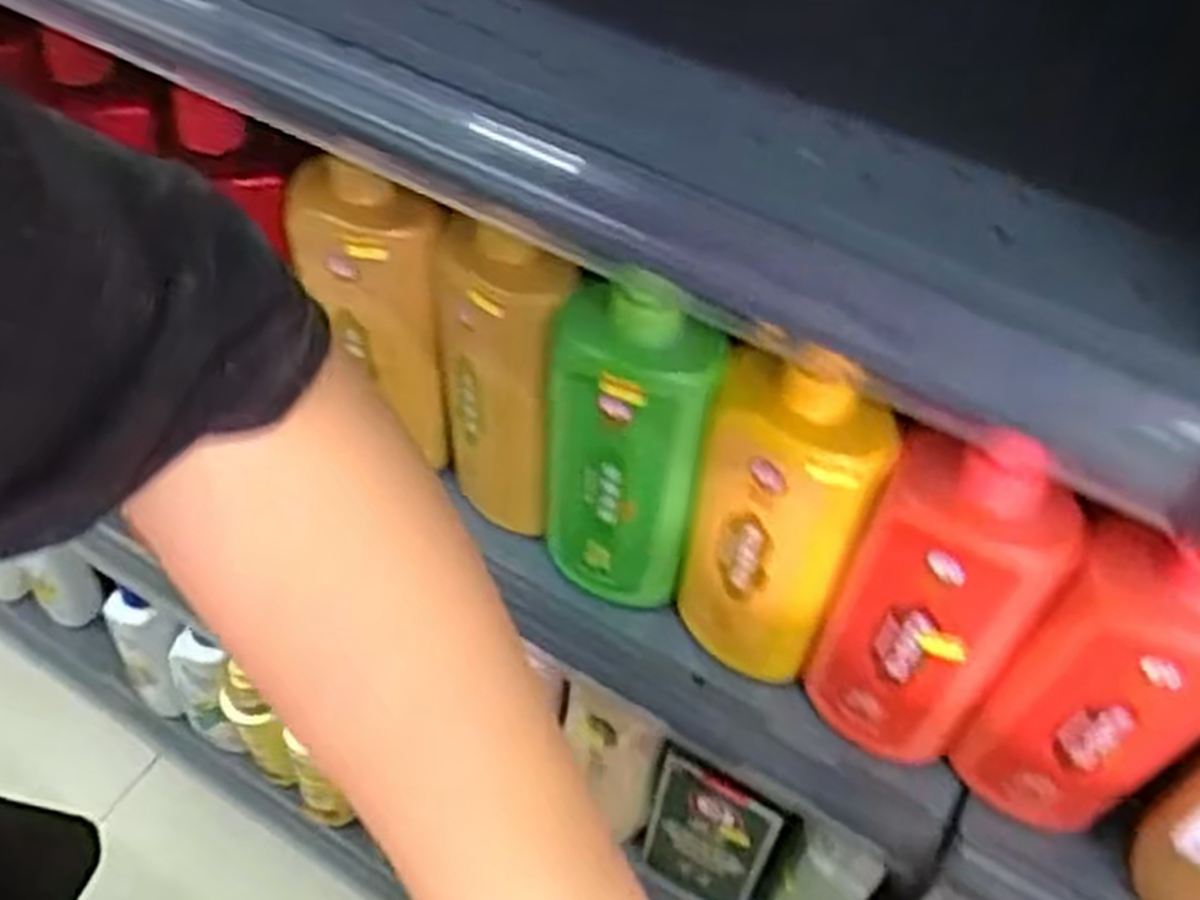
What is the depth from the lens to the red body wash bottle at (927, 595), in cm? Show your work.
Opposite edges: (1026, 436), (877, 756)
Actual span across the line of sight ≈ 17.5 cm
Span in pixels = sqrt((1026 - 877)^2 + (756 - 436)^2) = 353 px
Focal length ≈ 1130 px
Depth = focal length * actual span / span in pixels = 1130 * 17.5 / 353 = 56.0 cm
